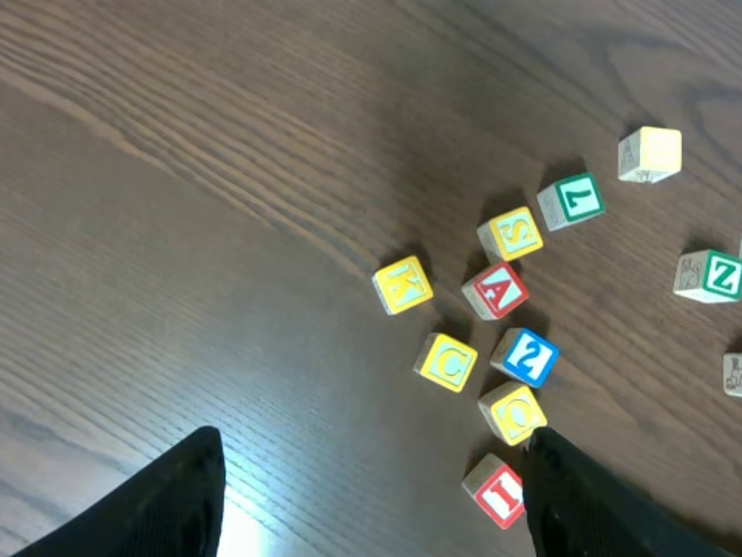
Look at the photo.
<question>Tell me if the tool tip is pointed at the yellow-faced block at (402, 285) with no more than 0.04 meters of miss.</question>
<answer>Nope.</answer>
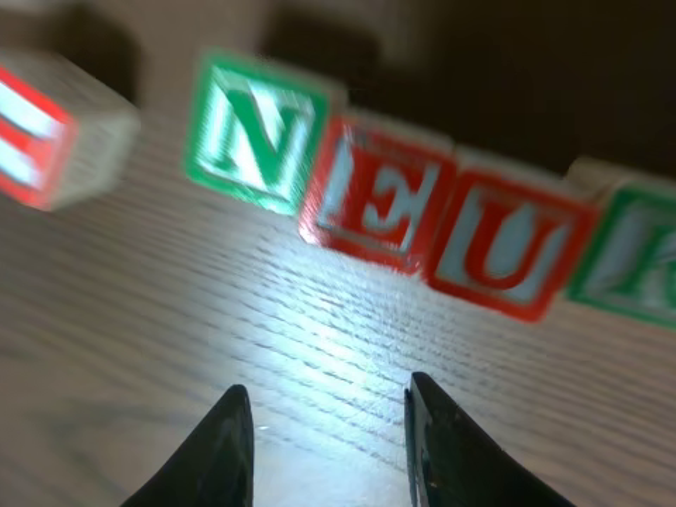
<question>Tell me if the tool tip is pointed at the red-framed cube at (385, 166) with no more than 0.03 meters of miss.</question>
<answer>Nope.</answer>
